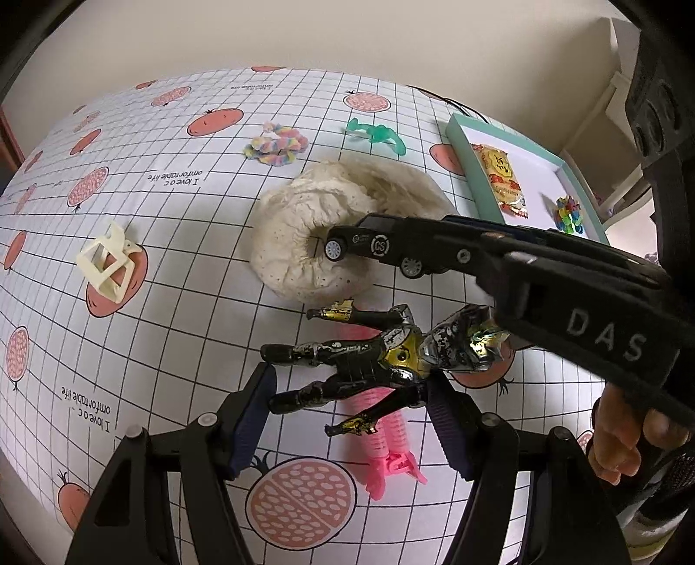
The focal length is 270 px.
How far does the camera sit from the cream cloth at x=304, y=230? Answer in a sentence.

The distance from the camera to the cream cloth at x=304, y=230 is 6.4 inches.

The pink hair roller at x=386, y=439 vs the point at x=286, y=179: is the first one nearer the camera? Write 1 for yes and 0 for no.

1

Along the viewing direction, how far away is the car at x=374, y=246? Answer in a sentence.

Relative to the camera, the car at x=374, y=246 sits at a depth of 5.1 inches.

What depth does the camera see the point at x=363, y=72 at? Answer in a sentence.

The picture puts the point at x=363, y=72 at a depth of 14.8 inches.

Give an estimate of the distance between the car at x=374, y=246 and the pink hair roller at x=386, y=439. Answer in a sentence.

The 3D distance between the car at x=374, y=246 and the pink hair roller at x=386, y=439 comes to 3.9 inches.

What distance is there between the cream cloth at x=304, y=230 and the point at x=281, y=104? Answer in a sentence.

The segment joining the cream cloth at x=304, y=230 and the point at x=281, y=104 has a length of 9.2 inches.

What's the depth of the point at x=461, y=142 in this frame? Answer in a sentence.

The camera is separated from the point at x=461, y=142 by 9.7 inches.

